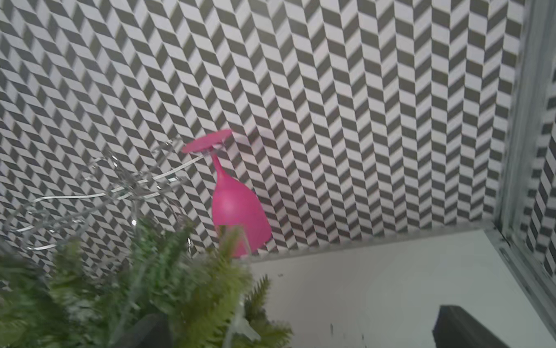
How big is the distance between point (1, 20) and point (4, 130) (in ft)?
0.720

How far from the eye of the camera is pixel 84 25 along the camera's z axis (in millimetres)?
416

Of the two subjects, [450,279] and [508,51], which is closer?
[508,51]

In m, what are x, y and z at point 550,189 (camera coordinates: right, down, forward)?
(0.415, 0.021, 0.435)

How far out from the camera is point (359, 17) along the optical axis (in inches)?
15.22

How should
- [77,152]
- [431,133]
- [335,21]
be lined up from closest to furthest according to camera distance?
1. [335,21]
2. [431,133]
3. [77,152]

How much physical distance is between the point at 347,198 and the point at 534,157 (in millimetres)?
296

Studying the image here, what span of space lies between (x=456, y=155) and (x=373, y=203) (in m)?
0.164

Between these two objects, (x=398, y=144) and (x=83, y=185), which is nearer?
(x=398, y=144)

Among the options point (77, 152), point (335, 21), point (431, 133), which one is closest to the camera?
point (335, 21)

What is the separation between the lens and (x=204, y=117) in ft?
1.585

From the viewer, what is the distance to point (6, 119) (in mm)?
518

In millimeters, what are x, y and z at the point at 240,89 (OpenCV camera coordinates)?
(-64, -132, 455)

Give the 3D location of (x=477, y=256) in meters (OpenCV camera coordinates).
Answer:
(0.366, 0.141, 0.526)

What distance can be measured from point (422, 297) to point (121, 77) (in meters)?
0.625

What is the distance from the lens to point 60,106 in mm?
497

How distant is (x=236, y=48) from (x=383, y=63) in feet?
0.744

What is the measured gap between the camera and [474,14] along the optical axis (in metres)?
0.377

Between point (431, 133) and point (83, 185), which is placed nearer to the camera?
point (431, 133)

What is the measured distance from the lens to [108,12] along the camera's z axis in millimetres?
404

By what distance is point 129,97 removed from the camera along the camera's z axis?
1.555 feet

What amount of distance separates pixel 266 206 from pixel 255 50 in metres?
0.298

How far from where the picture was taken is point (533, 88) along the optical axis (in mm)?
391
